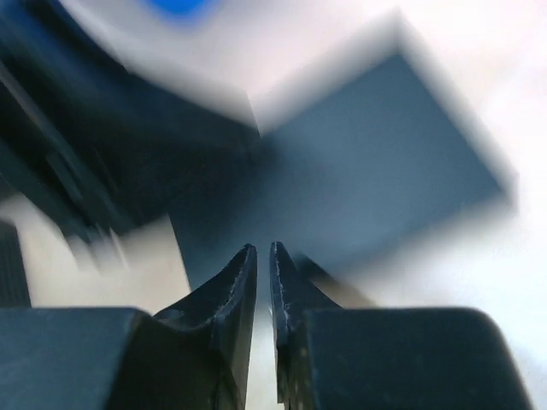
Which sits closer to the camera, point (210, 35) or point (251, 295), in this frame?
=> point (251, 295)
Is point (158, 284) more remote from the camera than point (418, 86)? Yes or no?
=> yes
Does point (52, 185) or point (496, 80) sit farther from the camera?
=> point (496, 80)
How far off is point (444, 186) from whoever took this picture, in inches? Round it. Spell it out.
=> six inches
